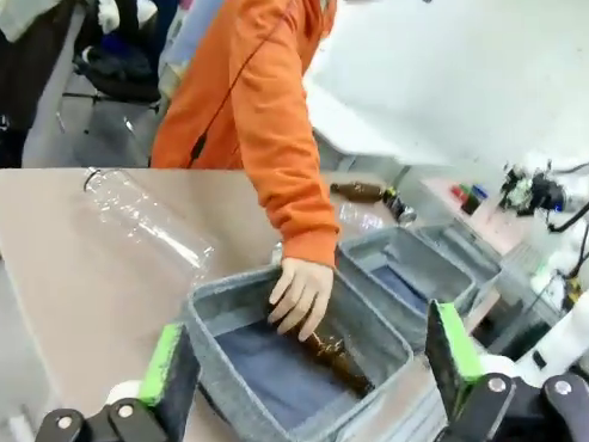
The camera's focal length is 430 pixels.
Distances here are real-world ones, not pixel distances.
point (321,376) distance from point (313,184): 27.1 cm.
point (456,105) distance from point (402,308): 300.2 cm.
point (417,68) distance from point (284,40): 285.4 cm.
